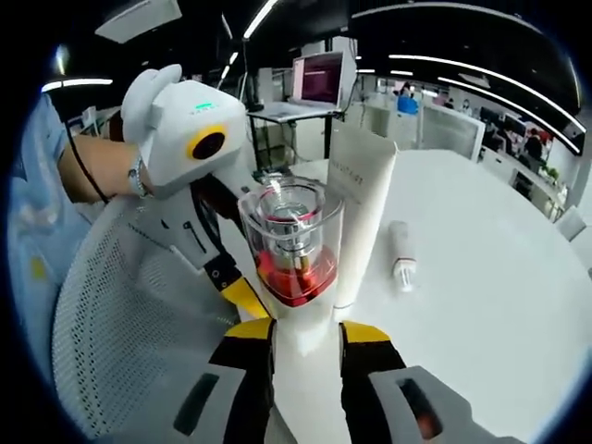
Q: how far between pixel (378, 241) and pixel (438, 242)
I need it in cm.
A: 11.8 centimeters
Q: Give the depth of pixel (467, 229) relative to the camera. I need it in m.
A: 0.312 meters
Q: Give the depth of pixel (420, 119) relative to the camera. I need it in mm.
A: 941 millimeters
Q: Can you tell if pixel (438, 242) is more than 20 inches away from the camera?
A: Nope
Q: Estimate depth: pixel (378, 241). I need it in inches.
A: 11.5 inches
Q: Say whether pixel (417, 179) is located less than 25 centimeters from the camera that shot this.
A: Nope
